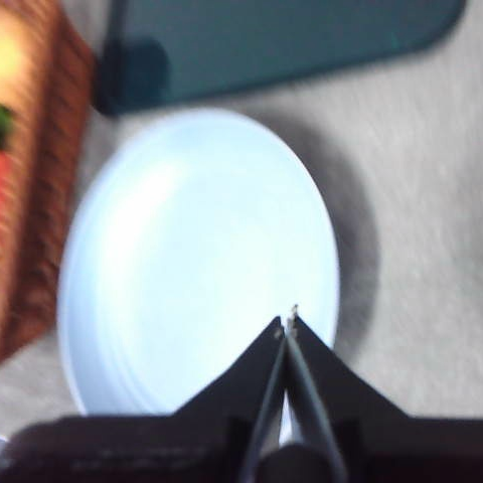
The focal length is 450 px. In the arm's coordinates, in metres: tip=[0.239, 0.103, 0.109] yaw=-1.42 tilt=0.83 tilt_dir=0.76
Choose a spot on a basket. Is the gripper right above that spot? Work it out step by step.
Basket: pixel (44, 138)
Going straight down, the gripper lands at: (403, 359)
Error right in the image ≈ -0.220 m
Error up in the image ≈ 0.144 m
Image right, in the arm's axes = (cos(yaw), sin(yaw)) = (cos(-1.42), sin(-1.42)) = (0.150, -0.989)
Image up, in the arm's axes = (-sin(yaw), cos(yaw)) = (0.989, 0.150)
Move = error right × image right + error up × image up = -0.220 × (0.150, -0.989) + 0.144 × (0.989, 0.150) = (0.109, 0.239) m
New position = tip + move = (0.239, 0.103) + (0.109, 0.239) = (0.348, 0.342) m
Length of the move = √(0.109² + 0.239²) = 0.263 m
Lined up (within 0.02 m)? 0.263 ≥ 0.02, so no
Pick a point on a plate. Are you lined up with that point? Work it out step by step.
Plate: pixel (201, 235)
Going straight down, the gripper lands at: (403, 359)
Error right in the image ≈ -0.119 m
Error up in the image ≈ 0.073 m
Image right, in the arm's axes = (cos(yaw), sin(yaw)) = (cos(-1.42), sin(-1.42)) = (0.150, -0.989)
Image up, in the arm's axes = (-sin(yaw), cos(yaw)) = (0.989, 0.150)
Move = error right × image right + error up × image up = -0.119 × (0.150, -0.989) + 0.073 × (0.989, 0.150) = (0.054, 0.129) m
New position = tip + move = (0.239, 0.103) + (0.054, 0.129) = (0.293, 0.232) m
Length of the move = √(0.054² + 0.129²) = 0.140 m
Lined up (within 0.02 m)? 0.140 ≥ 0.02, so no
